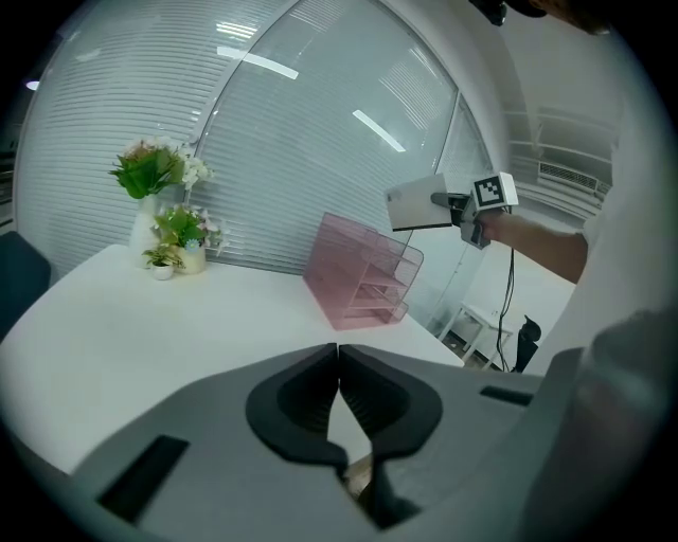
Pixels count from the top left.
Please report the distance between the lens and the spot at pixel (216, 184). 0.400 meters
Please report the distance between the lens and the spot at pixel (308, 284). 0.583 meters
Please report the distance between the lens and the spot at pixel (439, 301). 1.607 meters
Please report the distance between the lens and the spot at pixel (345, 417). 0.210 meters
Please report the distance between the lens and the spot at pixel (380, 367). 0.071 meters
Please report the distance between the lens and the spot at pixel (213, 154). 0.354 meters
